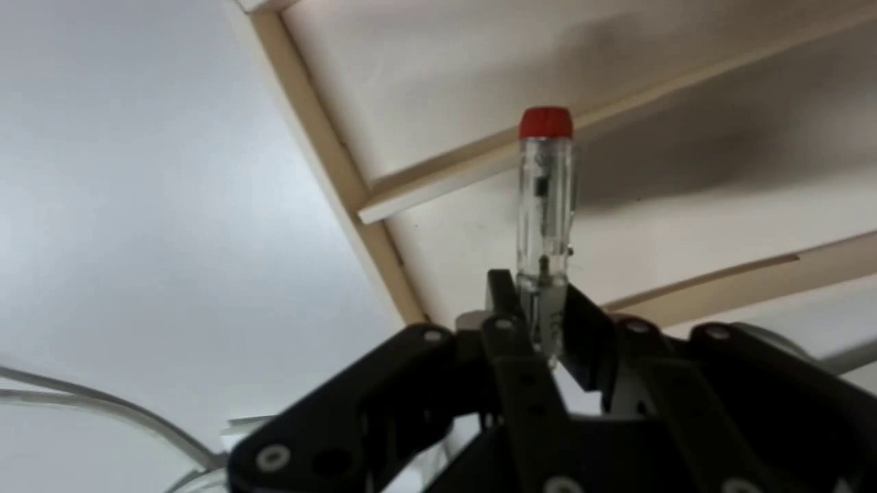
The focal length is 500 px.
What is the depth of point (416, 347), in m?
0.11
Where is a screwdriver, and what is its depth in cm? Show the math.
Position in the image: (546, 141)
Edge pixels: (517, 235), (569, 236)
Span in pixels = √((569 - 517)² + (236 - 235)²) = 52 px
Physical span ≈ 1.5 cm
Distance = focal length · physical span / span in pixels = 500 · 1.5 / 52 = 14.4 cm
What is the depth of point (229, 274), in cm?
24.9
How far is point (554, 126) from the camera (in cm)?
13.4
